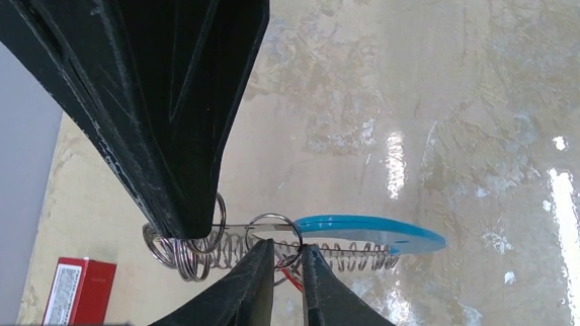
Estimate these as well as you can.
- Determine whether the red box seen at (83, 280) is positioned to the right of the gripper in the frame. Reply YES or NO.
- NO
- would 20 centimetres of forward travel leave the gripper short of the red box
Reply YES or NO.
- NO
